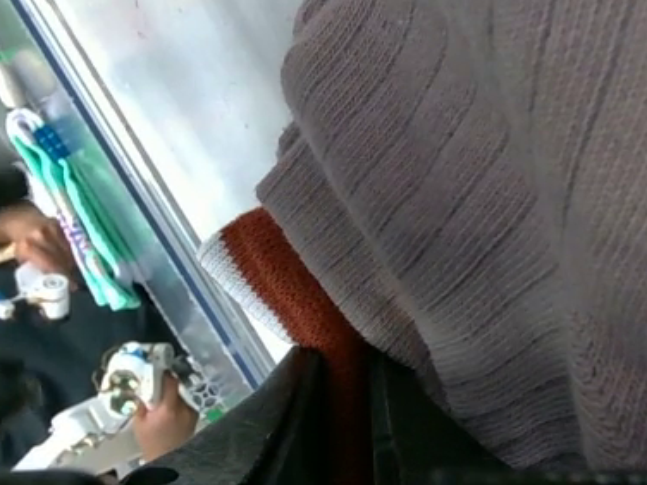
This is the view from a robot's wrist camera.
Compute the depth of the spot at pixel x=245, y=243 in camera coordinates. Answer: 13.3 cm
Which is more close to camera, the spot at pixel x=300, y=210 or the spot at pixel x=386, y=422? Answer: the spot at pixel x=386, y=422
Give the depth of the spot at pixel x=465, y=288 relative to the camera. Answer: 9.7 cm
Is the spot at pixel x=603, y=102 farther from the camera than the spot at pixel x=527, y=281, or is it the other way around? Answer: the spot at pixel x=527, y=281
